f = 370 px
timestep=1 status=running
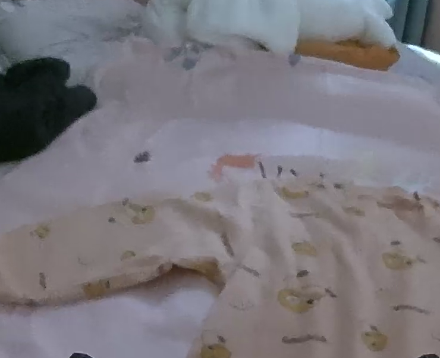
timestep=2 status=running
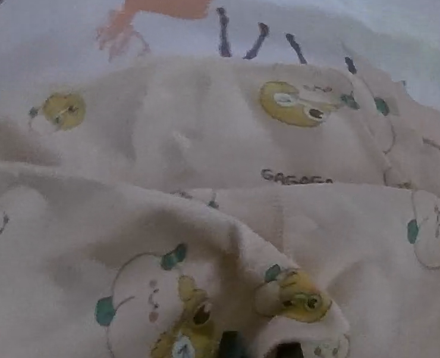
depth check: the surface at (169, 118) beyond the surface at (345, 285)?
yes
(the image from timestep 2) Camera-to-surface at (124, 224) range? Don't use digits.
twelve centimetres
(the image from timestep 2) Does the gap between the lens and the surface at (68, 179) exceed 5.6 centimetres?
yes
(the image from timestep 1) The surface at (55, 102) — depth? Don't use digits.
fifty-three centimetres
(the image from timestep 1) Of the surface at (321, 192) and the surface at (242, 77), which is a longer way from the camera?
the surface at (242, 77)
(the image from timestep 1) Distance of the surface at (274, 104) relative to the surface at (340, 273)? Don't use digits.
thirty-eight centimetres
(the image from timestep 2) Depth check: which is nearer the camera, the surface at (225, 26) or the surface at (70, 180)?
the surface at (70, 180)
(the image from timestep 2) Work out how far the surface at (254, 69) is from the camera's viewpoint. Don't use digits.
seventeen centimetres
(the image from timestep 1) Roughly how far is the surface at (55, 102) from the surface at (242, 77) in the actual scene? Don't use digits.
thirty-two centimetres
